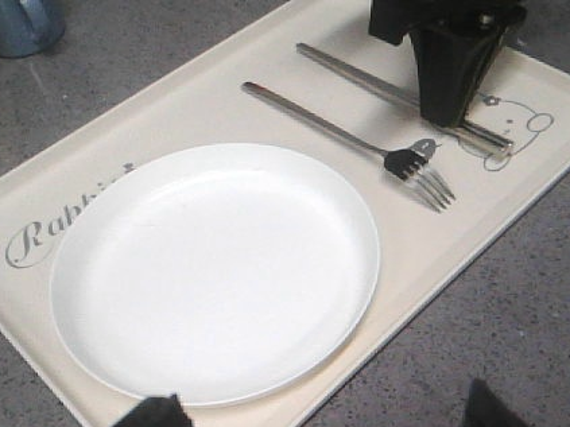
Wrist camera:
If you faced the camera, which of your ears, left or right, would be farther from the blue cup?
A. right B. left
Answer:
B
Which way should the gripper drift, right or left, to steer clear of the blue cup?
A. left B. right
Answer:
B
